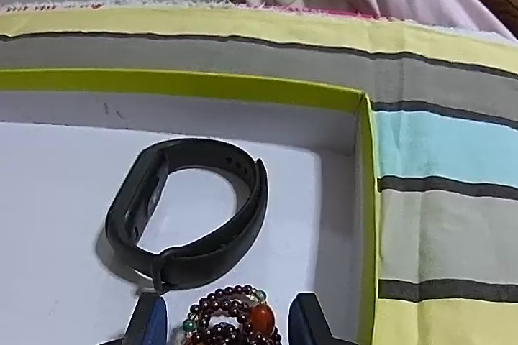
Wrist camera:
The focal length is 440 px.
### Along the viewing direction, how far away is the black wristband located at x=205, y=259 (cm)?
14.5 centimeters

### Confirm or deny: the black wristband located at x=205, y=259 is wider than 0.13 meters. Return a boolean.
False

